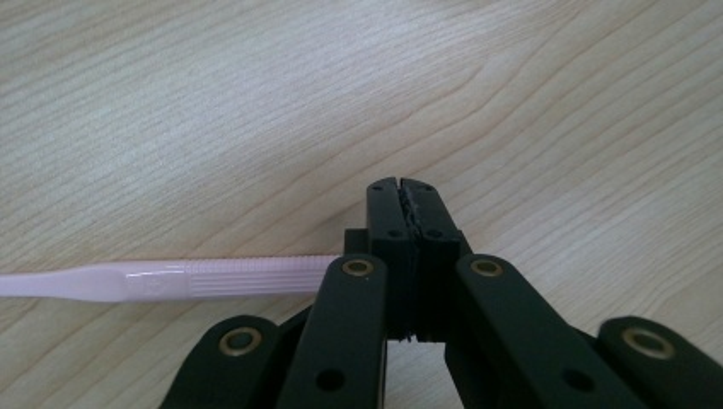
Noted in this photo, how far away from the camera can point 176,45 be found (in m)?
0.111

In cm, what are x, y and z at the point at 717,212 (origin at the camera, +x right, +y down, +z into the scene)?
(14.6, 0.3, 15.1)

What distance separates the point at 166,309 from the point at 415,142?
0.322ft

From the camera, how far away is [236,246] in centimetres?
12.0

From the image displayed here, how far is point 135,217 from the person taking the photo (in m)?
0.114

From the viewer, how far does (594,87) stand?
0.136 meters

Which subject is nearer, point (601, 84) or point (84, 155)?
point (84, 155)

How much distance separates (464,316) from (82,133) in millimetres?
117

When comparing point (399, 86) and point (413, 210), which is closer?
point (413, 210)

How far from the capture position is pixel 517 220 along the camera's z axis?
136mm

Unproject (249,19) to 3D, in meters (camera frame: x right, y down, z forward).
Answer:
(-0.035, -0.057, 0.113)

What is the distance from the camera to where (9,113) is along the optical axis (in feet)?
0.345

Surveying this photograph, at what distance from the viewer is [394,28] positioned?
12.1cm

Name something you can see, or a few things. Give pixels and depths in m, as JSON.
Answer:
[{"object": "pink toothbrush", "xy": [171, 278], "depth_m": 0.117}]

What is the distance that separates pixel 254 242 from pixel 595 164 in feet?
0.419

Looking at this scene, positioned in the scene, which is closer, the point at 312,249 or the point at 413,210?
the point at 413,210

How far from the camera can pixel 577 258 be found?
5.58 inches

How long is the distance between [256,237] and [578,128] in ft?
0.401
